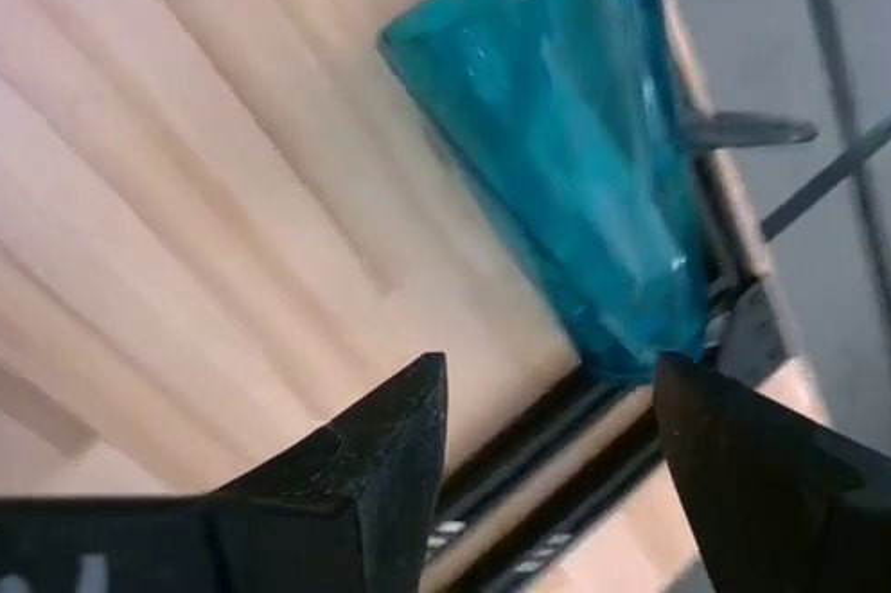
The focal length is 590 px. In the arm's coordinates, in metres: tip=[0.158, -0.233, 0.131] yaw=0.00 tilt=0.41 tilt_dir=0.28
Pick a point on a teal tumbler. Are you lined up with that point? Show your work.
Teal tumbler: at (561, 146)
Where the gripper would land: (392, 240)
Gap right in the image ≈ 0.049 m
Gap up in the image ≈ 0.038 m
Image right, in the arm's axes = (cos(yaw), sin(yaw)) = (cos(0.00), sin(0.00)) = (1.000, 0.000)
Image up, in the arm's axes = (-sin(yaw), cos(yaw)) = (0.000, 1.000)
Move = gap right · image right + gap up · image up = 0.049 · (1.000, 0.000) + 0.038 · (0.000, 1.000) = (0.049, 0.038) m
Target = tip + move = (0.158, -0.233) + (0.049, 0.038) = (0.207, -0.195) m
Length of the move = √(0.049² + 0.038²) = 0.062 m
Lined up (within 0.02 m)? 0.062 ≥ 0.02, so no
